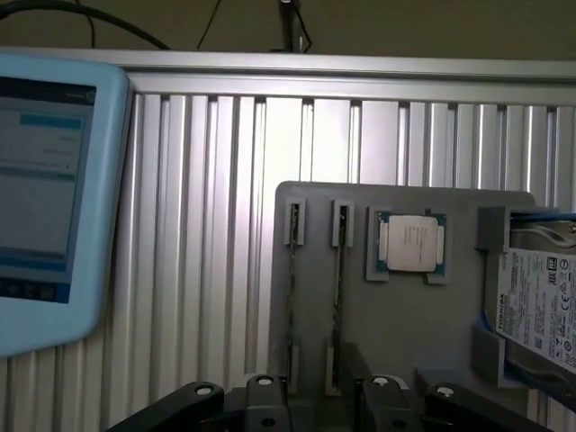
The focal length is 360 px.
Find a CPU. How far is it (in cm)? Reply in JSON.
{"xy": [411, 244], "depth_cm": 26.8}
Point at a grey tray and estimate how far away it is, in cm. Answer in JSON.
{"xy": [406, 323], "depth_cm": 28.1}
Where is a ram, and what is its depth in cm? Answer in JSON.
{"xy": [339, 287], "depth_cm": 27.7}
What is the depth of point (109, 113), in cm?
26.3
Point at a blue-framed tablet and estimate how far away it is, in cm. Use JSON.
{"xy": [45, 180], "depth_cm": 26.5}
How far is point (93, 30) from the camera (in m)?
1.234
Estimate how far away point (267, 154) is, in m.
0.293
